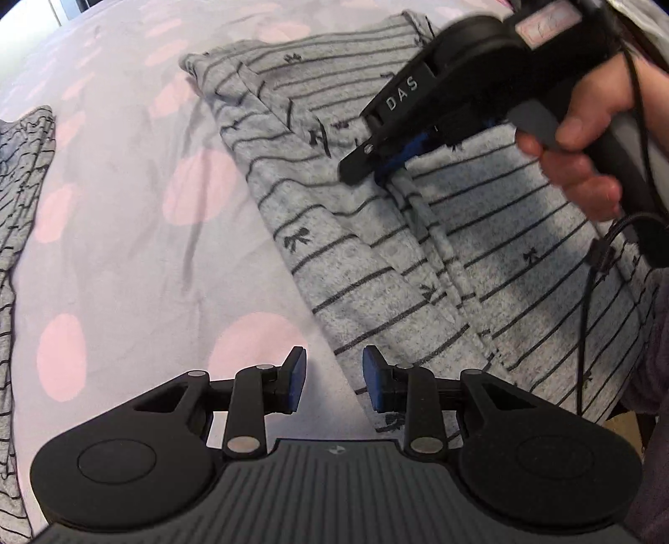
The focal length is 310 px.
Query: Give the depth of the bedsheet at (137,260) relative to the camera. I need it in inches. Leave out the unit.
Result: 8.0
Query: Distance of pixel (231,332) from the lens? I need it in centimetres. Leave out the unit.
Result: 19.1
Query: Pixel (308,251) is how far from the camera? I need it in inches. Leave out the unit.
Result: 7.2
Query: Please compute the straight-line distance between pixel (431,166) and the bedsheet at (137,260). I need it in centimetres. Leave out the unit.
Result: 24.3
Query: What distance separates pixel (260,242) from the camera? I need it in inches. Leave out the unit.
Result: 8.2
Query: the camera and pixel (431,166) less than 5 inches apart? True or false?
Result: False
